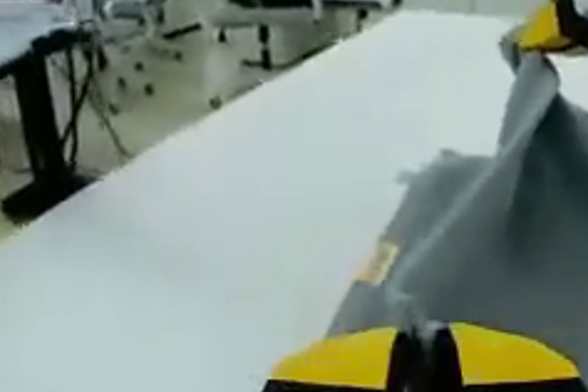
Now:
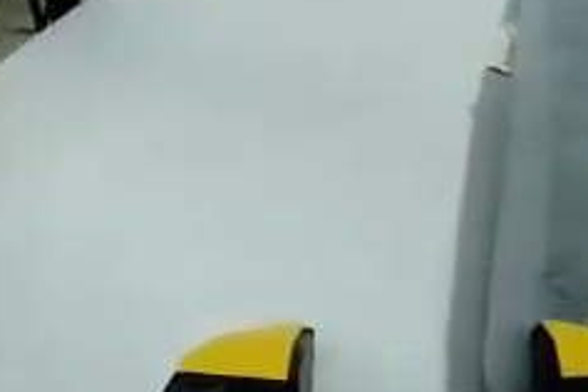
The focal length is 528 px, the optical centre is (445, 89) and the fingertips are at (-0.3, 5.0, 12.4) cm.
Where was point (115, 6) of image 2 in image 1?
[111, 198]
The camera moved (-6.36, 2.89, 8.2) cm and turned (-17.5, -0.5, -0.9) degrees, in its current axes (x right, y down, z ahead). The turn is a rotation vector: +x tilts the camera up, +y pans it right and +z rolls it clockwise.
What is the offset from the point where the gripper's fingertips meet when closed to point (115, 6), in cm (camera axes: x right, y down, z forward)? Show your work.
Same point in image 1: (111, 198)
Lens distortion: too large to triangulate
Depth by eye ~ 26.9 cm
Right of the camera ~ -19.8 cm
Down from the camera ~ -5.0 cm
Offset = (right, down, depth) - fingertips = (-19.8, -5.0, 26.9) - (-0.3, 5.0, 12.4) = (-19.5, -10.0, 14.5) cm
Between the fingers? no
